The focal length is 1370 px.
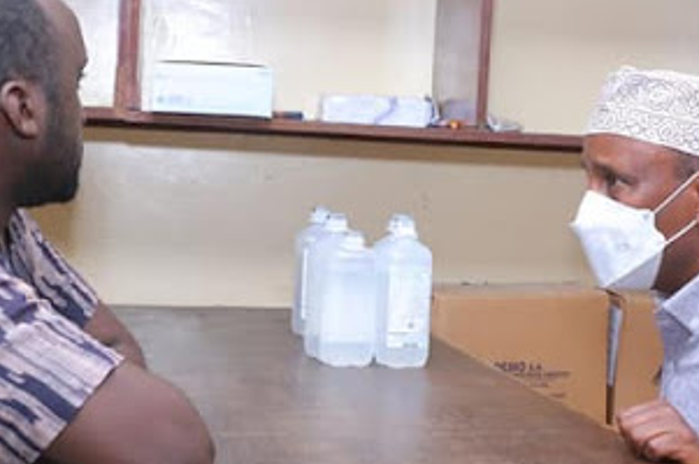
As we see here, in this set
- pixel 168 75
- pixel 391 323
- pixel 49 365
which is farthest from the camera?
pixel 168 75

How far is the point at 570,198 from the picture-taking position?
10.4 feet

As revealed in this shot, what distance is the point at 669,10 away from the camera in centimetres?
324

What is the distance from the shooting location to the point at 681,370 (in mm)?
1723

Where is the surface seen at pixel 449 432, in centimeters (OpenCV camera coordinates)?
(13, 25, 172)

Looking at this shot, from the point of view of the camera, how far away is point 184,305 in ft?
9.93

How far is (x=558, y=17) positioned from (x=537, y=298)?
785mm

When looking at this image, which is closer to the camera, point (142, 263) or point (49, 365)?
point (49, 365)

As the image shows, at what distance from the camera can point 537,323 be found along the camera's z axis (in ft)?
8.99

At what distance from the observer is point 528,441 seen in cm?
167

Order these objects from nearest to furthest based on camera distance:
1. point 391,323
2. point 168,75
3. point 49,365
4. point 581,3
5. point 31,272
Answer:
point 49,365 < point 31,272 < point 391,323 < point 168,75 < point 581,3

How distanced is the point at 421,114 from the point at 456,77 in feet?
0.53

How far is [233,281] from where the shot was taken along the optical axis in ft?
10.1

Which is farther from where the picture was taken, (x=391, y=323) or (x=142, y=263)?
(x=142, y=263)

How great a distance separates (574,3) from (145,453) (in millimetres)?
2163

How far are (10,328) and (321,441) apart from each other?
0.53 meters

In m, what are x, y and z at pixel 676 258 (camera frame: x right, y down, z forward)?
(0.42, 0.03, 1.77)

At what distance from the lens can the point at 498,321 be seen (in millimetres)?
2703

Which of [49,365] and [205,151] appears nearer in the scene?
[49,365]

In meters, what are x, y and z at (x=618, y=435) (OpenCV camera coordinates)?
(0.34, 0.26, 1.72)

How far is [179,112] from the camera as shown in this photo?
2695 millimetres

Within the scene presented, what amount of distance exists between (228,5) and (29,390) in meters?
1.96

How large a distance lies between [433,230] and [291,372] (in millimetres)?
1063
